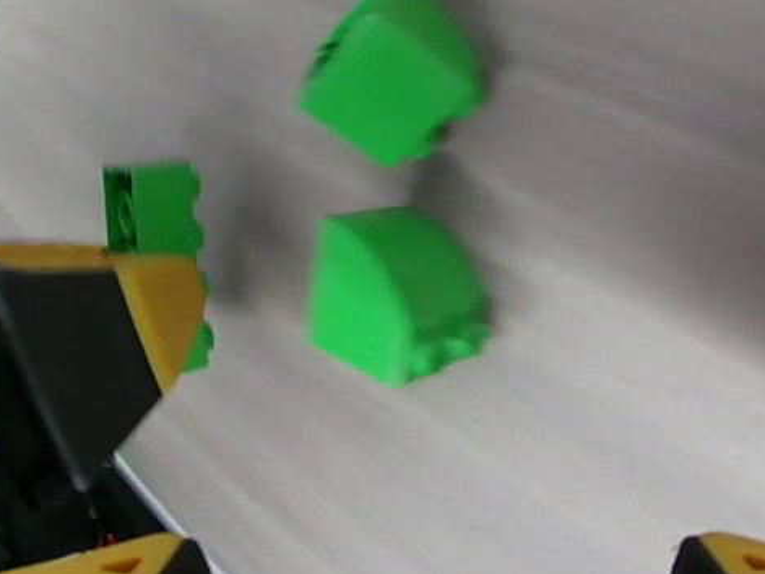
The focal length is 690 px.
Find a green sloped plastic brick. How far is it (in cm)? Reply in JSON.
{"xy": [395, 72], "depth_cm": 14.5}
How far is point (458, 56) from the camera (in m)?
0.151
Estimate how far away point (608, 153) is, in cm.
14.4
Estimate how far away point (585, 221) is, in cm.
14.9
